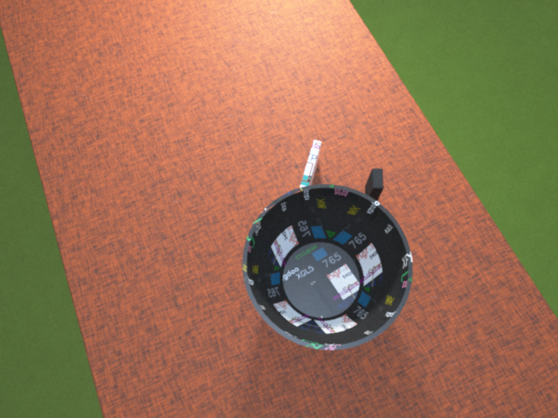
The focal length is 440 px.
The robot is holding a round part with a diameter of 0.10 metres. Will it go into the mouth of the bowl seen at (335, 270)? yes
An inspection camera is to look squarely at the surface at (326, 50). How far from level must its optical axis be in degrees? 90
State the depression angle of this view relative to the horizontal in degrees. 69
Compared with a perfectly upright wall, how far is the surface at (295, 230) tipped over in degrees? 30
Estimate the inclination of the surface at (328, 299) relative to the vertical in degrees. 90
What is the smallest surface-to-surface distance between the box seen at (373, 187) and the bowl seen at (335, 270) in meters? 0.03
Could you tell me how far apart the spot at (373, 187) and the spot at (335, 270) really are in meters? 0.12
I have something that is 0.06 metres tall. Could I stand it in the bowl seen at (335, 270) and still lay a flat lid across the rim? yes
